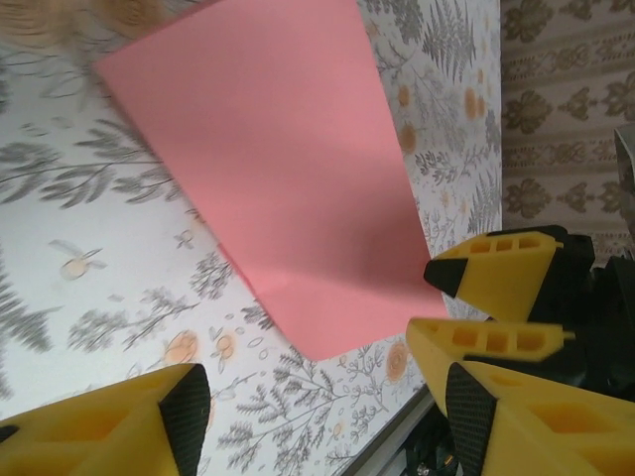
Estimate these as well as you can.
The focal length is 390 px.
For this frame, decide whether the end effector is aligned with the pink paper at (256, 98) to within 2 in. No.
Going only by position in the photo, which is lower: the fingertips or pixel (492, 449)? Pixel (492, 449) is lower in the photo.
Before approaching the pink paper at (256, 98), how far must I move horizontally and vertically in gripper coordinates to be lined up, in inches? Shift 1.1 in to the left and 2.1 in up.
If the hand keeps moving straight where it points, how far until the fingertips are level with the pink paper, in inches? The pink paper is 3.9 in ahead.
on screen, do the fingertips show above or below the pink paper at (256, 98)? In the 2D image, the fingertips are below the pink paper at (256, 98).
